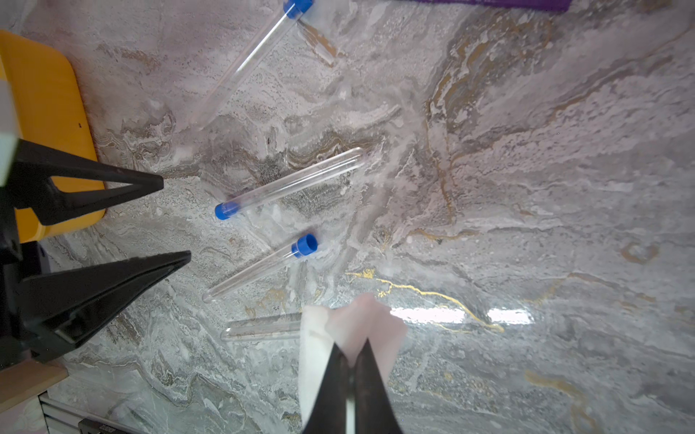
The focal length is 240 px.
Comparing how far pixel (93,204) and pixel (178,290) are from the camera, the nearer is pixel (93,204).
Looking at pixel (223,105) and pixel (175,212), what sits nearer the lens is pixel (223,105).
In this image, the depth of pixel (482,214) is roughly 16 cm.
